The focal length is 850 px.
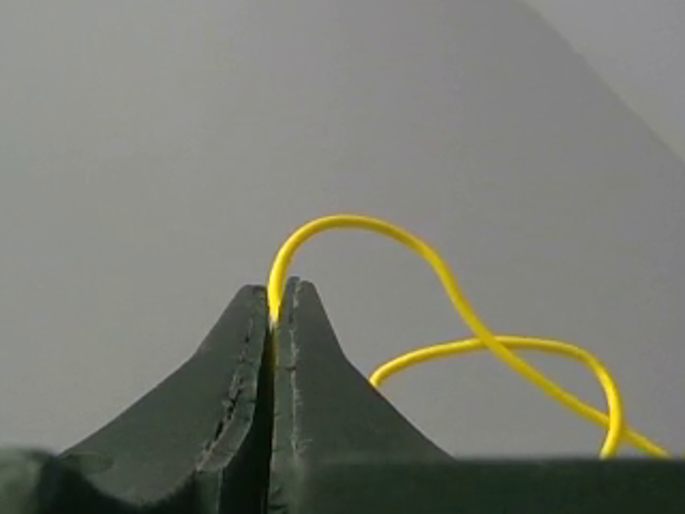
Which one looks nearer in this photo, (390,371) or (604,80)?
(390,371)

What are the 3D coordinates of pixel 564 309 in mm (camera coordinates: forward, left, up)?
(475, -122, -28)

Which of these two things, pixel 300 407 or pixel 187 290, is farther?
pixel 187 290

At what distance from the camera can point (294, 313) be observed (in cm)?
12.8

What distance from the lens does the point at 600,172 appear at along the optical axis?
492 mm

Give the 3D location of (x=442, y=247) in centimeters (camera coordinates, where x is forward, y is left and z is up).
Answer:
(46.5, -5.4, 0.6)

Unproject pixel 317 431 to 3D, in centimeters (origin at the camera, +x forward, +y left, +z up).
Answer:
(8.5, 0.2, -1.7)

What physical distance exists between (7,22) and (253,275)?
0.183 metres

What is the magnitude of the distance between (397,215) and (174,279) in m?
0.124

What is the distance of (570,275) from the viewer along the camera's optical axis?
0.479 metres

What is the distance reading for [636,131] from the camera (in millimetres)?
503

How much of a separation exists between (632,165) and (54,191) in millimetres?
325

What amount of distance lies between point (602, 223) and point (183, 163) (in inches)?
9.38

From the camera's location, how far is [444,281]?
461 mm

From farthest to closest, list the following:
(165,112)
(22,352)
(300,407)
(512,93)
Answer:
(512,93) > (165,112) > (22,352) > (300,407)

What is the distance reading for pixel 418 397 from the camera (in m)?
0.453

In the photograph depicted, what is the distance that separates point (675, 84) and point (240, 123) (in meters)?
0.244

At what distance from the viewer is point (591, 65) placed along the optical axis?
50.4 cm

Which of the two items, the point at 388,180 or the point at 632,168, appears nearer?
the point at 388,180

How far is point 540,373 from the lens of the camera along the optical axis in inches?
18.37

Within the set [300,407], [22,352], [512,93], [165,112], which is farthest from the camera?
[512,93]

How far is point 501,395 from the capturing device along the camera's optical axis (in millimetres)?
462

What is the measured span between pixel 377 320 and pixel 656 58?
8.38 inches
